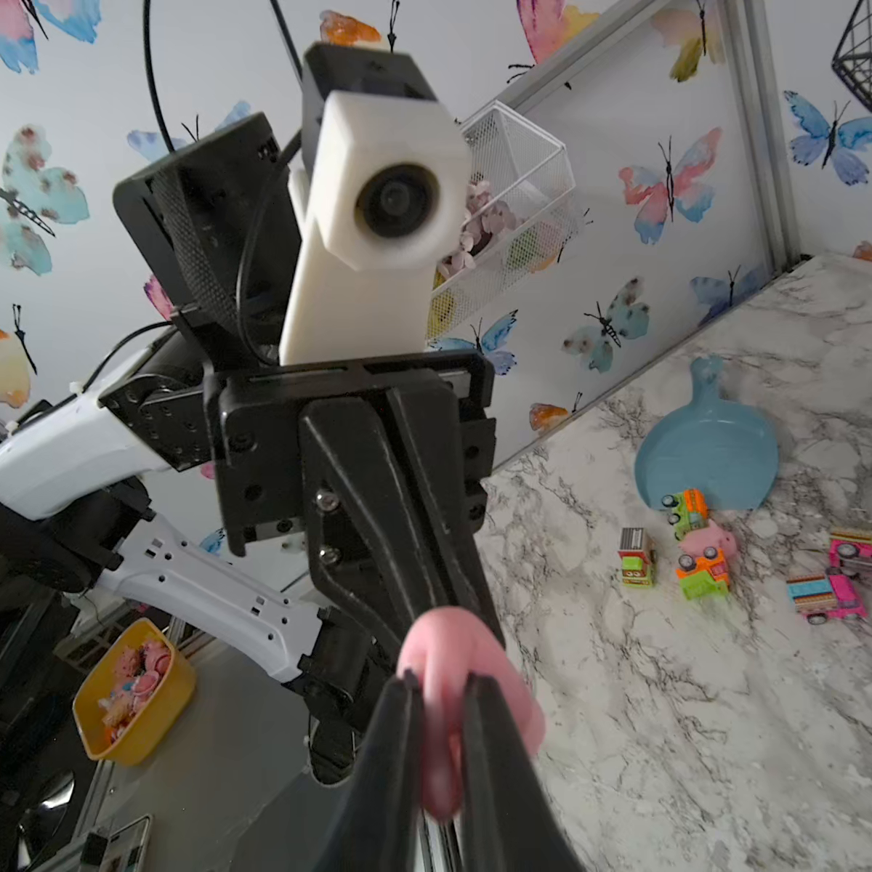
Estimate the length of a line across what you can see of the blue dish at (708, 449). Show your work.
Real size ≈ 13.7 cm
Opposite edges: (663, 419), (771, 485)
Size in pixels = sqrt((771 - 663)^2 + (485 - 419)^2) = 127 px
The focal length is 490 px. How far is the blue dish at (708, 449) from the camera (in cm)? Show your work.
Depth = focal length * real size / size in pixels = 490 * 13.7 / 127 = 52.9 cm
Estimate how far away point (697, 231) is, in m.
0.72
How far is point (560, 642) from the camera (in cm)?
51.6
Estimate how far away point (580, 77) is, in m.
0.61
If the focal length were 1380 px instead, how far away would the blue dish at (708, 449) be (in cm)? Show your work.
Depth = focal length * real size / size in pixels = 1380 * 13.7 / 127 = 148.9 cm
